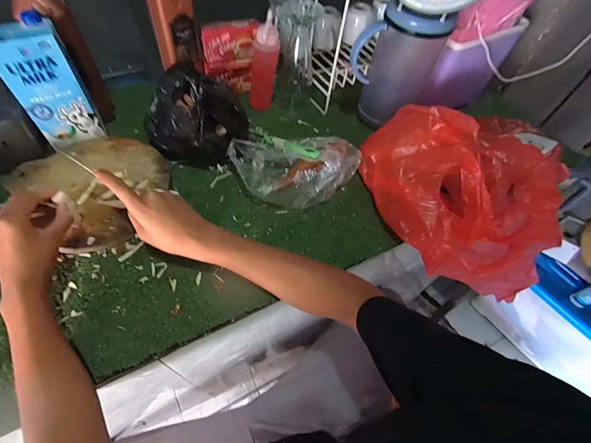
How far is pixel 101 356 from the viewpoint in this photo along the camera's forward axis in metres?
0.362

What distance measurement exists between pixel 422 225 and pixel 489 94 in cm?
58.7

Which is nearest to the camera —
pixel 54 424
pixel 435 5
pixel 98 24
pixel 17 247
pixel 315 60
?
pixel 54 424

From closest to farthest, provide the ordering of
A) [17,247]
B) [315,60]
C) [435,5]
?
[17,247], [435,5], [315,60]

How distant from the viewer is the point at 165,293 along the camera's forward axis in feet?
1.378

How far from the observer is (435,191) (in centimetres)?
44.7

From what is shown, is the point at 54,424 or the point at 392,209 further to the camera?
the point at 392,209

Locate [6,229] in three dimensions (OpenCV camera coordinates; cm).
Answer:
(-34.6, 1.0, 34.5)

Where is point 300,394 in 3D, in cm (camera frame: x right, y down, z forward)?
(0.9, 31.9, 55.4)

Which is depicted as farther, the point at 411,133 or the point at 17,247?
the point at 411,133

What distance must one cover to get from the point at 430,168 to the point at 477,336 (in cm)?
139.7

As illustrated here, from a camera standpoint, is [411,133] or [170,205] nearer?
[170,205]

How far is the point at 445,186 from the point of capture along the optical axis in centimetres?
52.9

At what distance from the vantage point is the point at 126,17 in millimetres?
1391

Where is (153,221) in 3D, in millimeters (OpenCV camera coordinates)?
(-187, 1, 390)

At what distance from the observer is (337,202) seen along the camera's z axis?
0.540 m

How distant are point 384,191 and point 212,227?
0.294 m

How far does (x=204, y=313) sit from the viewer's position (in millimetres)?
408

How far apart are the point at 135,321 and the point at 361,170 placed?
17.76 inches

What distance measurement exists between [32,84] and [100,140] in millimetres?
134

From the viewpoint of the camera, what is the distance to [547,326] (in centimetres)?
120.5

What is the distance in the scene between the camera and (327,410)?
51.3 centimetres

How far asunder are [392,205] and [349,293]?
0.182 m
